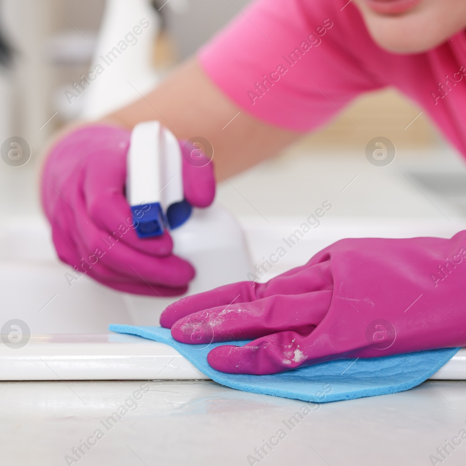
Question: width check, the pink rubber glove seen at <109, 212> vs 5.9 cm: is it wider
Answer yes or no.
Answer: yes

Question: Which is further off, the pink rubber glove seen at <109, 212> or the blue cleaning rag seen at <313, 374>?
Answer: the pink rubber glove

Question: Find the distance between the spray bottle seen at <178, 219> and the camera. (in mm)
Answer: approx. 652 mm

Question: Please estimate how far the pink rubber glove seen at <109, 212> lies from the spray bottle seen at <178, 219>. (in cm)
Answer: approx. 4.8 cm

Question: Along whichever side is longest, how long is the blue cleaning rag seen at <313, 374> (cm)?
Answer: approx. 17.9 cm

